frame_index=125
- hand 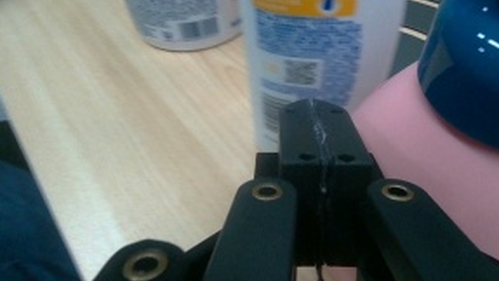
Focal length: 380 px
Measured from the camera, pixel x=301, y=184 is 80 millimetres away.
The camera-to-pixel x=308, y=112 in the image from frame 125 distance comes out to 102 millimetres.
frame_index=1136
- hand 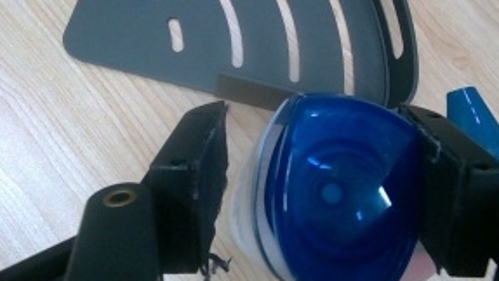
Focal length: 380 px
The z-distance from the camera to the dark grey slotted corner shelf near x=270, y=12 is 270 millimetres.
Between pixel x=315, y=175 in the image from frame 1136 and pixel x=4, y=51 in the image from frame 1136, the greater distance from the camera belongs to pixel x=4, y=51 in the image from frame 1136.
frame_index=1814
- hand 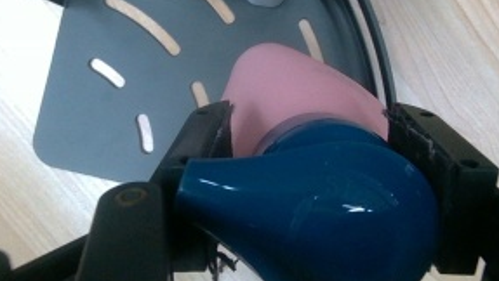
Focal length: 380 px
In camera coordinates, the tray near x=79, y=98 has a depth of 245 millimetres.
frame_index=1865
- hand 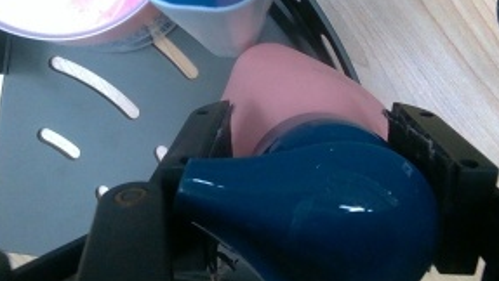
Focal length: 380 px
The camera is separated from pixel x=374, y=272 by 74 millimetres.
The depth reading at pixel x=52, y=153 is 222 millimetres.
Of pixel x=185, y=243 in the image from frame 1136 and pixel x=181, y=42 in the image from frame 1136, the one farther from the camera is pixel x=181, y=42 in the image from frame 1136.
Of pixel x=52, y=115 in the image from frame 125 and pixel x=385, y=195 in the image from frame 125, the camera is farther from pixel x=52, y=115 in the image from frame 125.
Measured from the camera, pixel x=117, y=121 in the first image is 228 millimetres away.
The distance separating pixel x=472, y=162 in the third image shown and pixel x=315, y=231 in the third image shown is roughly 36 millimetres.
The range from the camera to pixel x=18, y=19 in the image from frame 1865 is 143 millimetres.
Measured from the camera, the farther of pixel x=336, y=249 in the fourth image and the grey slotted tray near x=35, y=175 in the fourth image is the grey slotted tray near x=35, y=175 in the fourth image.
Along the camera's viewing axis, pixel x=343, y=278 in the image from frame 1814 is 75 millimetres out.
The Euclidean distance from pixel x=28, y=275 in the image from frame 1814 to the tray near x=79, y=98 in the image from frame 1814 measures 199 millimetres.
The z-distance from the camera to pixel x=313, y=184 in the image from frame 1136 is 89 millimetres.
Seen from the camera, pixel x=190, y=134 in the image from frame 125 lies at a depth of 217 millimetres.
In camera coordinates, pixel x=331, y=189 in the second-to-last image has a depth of 73 millimetres.
